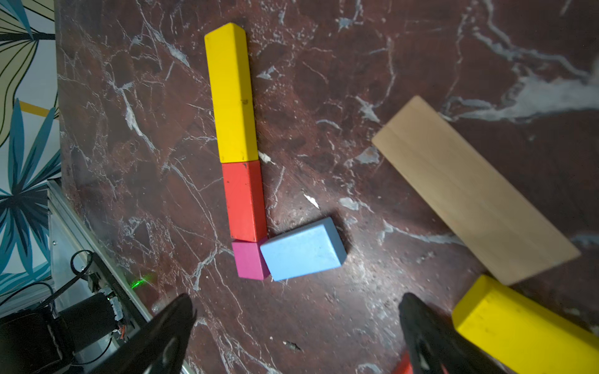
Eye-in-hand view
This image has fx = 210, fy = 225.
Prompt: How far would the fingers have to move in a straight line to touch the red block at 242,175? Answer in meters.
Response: roughly 0.097 meters

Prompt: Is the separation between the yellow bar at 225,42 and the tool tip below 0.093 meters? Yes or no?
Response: no

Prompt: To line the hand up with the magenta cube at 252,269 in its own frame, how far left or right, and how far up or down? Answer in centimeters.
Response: 3.6 centimeters left; 5.0 centimeters down

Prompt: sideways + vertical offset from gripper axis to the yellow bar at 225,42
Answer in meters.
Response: 0.051 meters left; 0.105 meters up

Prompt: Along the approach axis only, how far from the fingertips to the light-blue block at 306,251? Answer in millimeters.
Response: roughly 49 millimeters

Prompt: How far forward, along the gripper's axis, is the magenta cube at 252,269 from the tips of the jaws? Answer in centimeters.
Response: roughly 6.4 centimeters

